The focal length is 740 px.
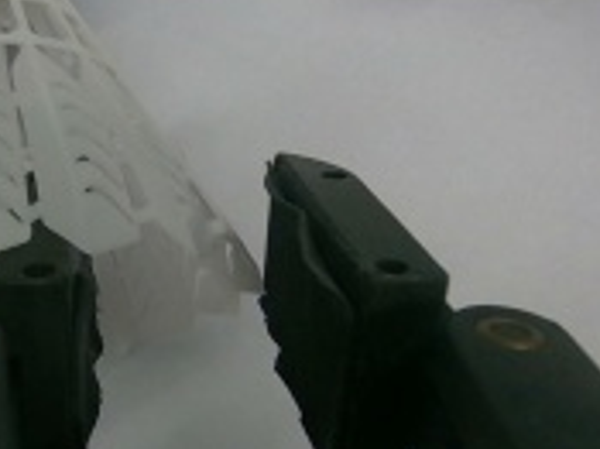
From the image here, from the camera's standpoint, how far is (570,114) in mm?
161

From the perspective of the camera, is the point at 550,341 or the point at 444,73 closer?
the point at 550,341

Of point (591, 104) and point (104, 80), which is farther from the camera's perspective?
point (591, 104)

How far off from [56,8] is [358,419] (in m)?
0.061

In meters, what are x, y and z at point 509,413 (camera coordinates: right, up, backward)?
(0.017, -0.016, -0.068)

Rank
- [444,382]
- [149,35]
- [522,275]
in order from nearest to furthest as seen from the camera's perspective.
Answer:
[444,382] < [149,35] < [522,275]

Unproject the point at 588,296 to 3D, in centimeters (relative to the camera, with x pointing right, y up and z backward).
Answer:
(5.4, -1.4, -15.9)

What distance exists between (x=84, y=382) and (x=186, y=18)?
79mm

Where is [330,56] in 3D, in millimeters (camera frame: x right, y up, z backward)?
(5, 31, -145)

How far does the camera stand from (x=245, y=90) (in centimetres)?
13.8

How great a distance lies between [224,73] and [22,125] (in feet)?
0.209

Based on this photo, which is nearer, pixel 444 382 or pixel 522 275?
pixel 444 382

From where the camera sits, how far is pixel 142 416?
126 millimetres

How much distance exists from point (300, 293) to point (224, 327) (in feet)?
0.142

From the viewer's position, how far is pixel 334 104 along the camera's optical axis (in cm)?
14.4

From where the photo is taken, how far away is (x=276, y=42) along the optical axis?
14.1 centimetres

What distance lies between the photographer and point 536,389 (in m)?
0.072

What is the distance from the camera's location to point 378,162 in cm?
14.6

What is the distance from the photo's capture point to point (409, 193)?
0.484 feet

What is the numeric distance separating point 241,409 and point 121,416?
0.022 meters

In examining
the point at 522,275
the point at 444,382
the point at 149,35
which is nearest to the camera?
the point at 444,382

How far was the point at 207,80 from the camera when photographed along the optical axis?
136 mm
